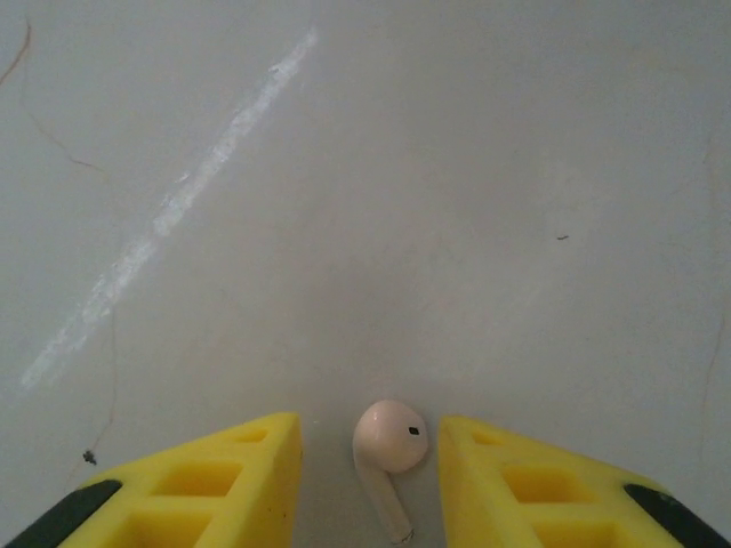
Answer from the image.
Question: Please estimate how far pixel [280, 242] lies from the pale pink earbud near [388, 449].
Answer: 55 mm

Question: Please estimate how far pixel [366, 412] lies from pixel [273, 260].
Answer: 43 mm

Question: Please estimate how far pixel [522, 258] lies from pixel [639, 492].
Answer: 61 mm

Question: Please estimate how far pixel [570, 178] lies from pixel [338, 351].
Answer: 73 mm

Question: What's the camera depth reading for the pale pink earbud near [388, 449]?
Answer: 102 mm

